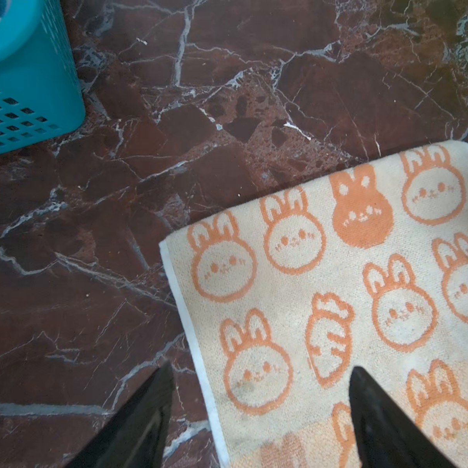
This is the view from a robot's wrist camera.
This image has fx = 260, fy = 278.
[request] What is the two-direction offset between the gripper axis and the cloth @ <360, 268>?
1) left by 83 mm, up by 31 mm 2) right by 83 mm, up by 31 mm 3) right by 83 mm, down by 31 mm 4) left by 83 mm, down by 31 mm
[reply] 3
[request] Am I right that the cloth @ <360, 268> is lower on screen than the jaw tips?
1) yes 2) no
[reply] 2
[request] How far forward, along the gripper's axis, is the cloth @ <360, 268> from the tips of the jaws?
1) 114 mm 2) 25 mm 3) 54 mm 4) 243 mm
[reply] 1
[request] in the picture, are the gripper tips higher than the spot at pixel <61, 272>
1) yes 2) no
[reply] 2
